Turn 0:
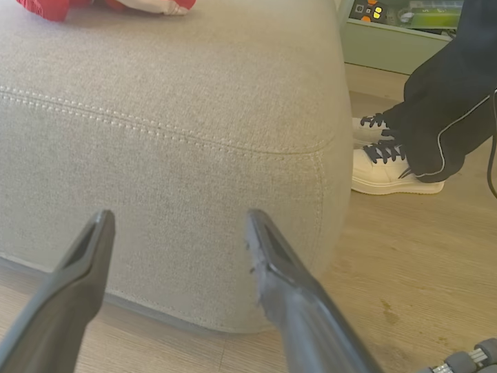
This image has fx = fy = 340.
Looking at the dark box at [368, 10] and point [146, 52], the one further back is the dark box at [368, 10].
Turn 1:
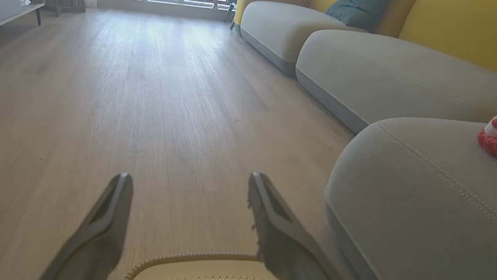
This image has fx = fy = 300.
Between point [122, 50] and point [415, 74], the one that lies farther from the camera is point [122, 50].
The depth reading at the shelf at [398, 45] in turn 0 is 146.8 cm.
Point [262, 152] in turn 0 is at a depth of 27.9 cm.
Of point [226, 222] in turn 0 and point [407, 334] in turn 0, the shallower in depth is point [226, 222] in turn 0.
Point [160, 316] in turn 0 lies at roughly 43.3 cm from the camera.
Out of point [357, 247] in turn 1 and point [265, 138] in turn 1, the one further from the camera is point [265, 138] in turn 1.
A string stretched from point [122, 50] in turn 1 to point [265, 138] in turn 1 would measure 130.2 cm.
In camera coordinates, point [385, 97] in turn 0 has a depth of 134.1 cm.
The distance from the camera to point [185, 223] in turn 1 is 76.3 cm.
